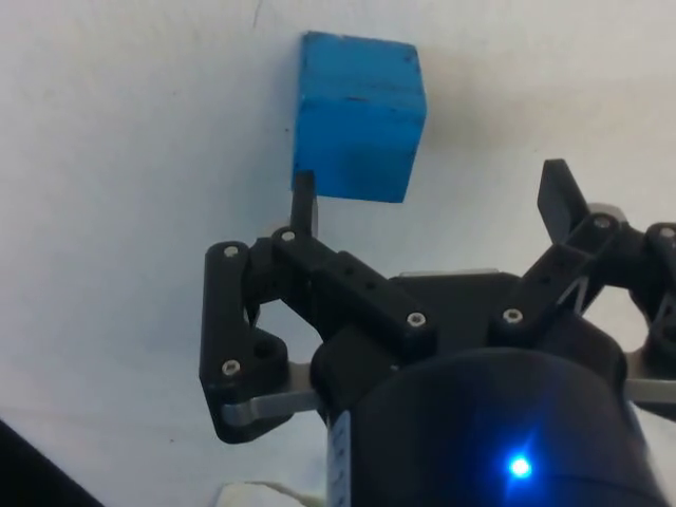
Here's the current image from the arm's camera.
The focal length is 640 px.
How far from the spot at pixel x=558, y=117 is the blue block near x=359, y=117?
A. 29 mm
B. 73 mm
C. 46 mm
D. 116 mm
D
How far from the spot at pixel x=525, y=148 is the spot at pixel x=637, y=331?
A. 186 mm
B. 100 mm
A
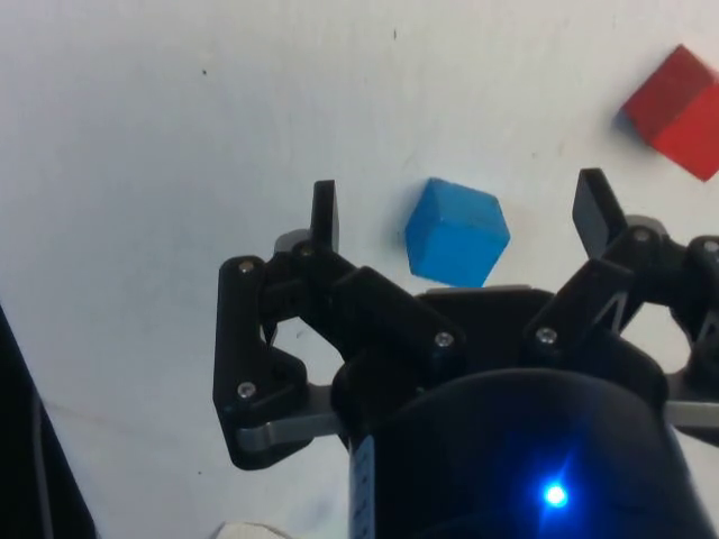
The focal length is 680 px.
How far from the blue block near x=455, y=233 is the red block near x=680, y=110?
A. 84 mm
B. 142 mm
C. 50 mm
B
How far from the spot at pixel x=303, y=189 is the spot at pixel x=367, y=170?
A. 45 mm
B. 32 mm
A
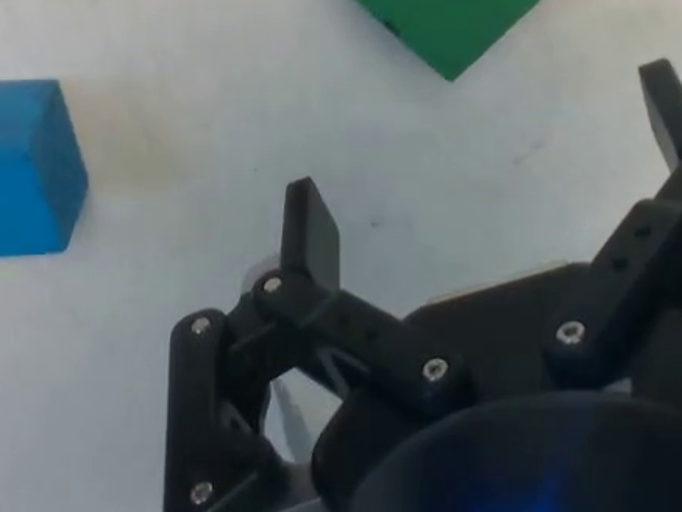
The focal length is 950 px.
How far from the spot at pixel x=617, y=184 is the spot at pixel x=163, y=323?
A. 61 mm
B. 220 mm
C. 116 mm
B
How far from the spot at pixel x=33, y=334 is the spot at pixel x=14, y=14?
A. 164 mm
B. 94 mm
A
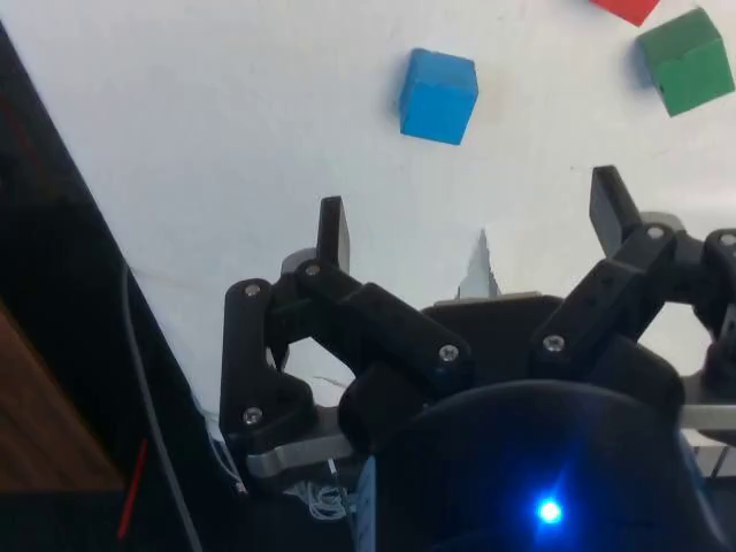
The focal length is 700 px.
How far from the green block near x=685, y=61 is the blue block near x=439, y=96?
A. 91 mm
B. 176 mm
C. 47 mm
B
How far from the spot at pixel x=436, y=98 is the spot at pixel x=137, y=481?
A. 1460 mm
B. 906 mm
B
